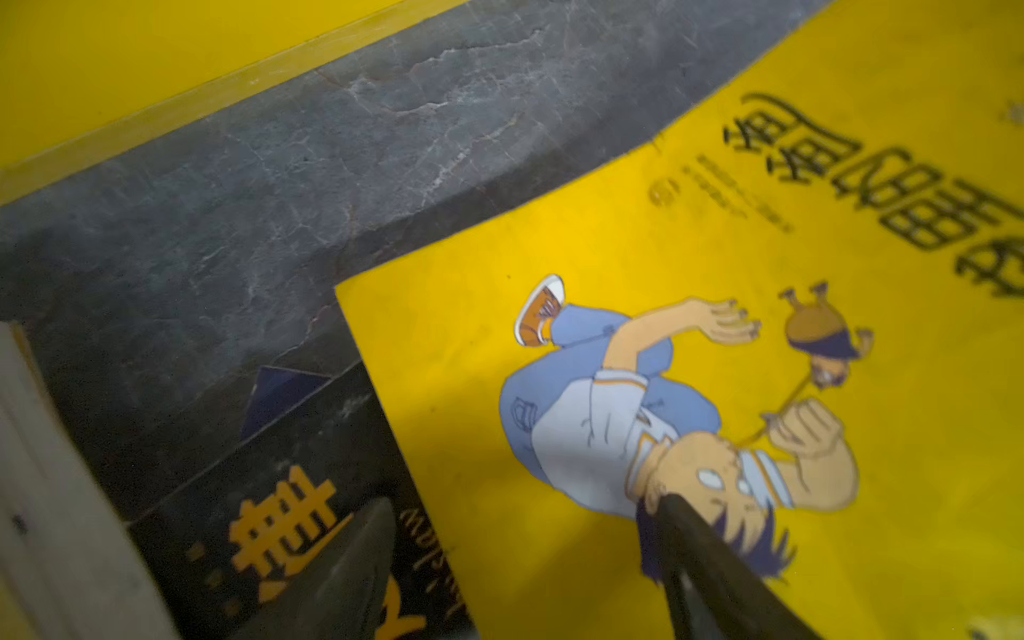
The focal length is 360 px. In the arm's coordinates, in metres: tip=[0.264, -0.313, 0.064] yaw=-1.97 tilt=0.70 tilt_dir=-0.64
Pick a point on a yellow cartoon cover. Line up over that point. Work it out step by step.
Yellow cartoon cover: at (734, 327)
Where the gripper would land: (511, 515)
Gap right in the image ≈ 0.064 m
Gap up in the image ≈ 0.049 m
Image right, in the arm's axes = (cos(yaw), sin(yaw)) = (cos(-1.97), sin(-1.97)) = (-0.389, -0.921)
Image up, in the arm's axes = (-sin(yaw), cos(yaw)) = (0.921, -0.389)
Move = gap right * image right + gap up * image up = 0.064 * (-0.389, -0.921) + 0.049 * (0.921, -0.389) = (0.020, -0.078) m
Goal = tip + move = (0.264, -0.313) + (0.020, -0.078) = (0.284, -0.391) m
Length of the move = sqrt(0.020^2 + (-0.078)^2) = 0.081 m
Already lined up (within 0.02 m)? 0.081 >= 0.02, so no
